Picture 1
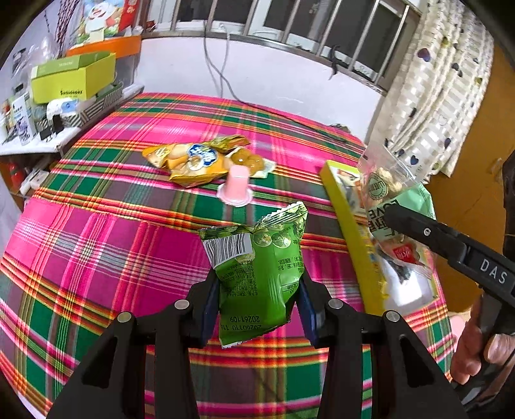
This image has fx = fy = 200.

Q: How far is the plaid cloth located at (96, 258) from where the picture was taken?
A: The estimated depth of the plaid cloth located at (96, 258) from the camera is 157 millimetres.
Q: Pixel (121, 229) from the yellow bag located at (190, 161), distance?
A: The real-world distance between pixel (121, 229) and the yellow bag located at (190, 161) is approximately 113 millimetres.
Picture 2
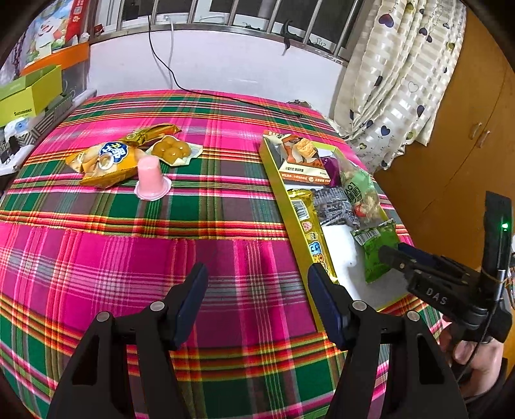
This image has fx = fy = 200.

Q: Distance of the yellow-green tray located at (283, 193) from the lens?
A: The camera sees the yellow-green tray located at (283, 193) at a depth of 224 millimetres.
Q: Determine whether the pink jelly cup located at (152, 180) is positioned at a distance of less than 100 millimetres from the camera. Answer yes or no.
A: no
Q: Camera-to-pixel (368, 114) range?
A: Pixel (368, 114) appears at a camera distance of 644 millimetres.
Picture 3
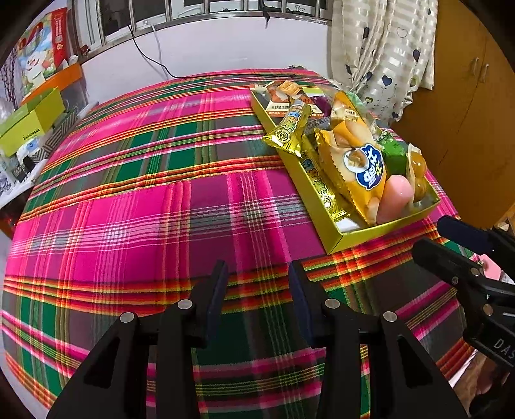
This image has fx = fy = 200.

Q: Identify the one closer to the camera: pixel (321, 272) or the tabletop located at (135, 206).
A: Looking at pixel (321, 272) and the tabletop located at (135, 206), the camera sits closer to pixel (321, 272).
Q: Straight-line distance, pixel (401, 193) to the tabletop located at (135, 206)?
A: A string stretched from pixel (401, 193) to the tabletop located at (135, 206) would measure 258 millimetres.
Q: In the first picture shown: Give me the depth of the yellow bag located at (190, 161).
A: The yellow bag located at (190, 161) has a depth from the camera of 215 millimetres.
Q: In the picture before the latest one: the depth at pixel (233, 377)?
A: The photo places pixel (233, 377) at a depth of 121 millimetres.
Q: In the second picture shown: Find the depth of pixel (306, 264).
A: The distance between the lens and pixel (306, 264) is 182 millimetres.
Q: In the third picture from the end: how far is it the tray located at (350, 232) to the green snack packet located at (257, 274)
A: The segment joining the tray located at (350, 232) and the green snack packet located at (257, 274) has a length of 203 millimetres.
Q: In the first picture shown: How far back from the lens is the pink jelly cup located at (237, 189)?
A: As far as I can tell, the pink jelly cup located at (237, 189) is 240 millimetres from the camera.
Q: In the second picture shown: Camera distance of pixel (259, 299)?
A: As far as I can tell, pixel (259, 299) is 171 millimetres from the camera.
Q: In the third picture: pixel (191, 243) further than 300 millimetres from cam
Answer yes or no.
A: no
